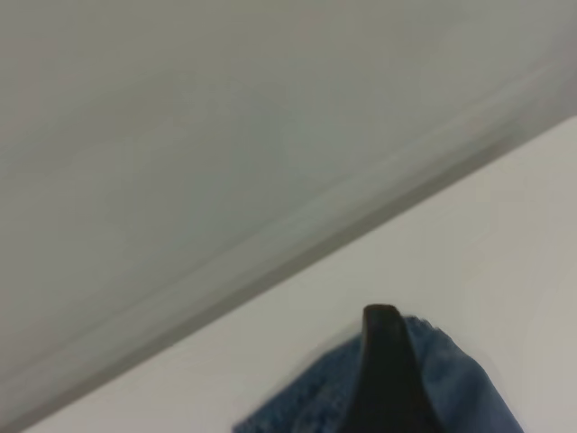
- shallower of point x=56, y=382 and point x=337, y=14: Point x=337, y=14.
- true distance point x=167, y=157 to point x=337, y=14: 197 mm.
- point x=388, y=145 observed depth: 689 mm.
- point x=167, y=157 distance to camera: 504 mm.
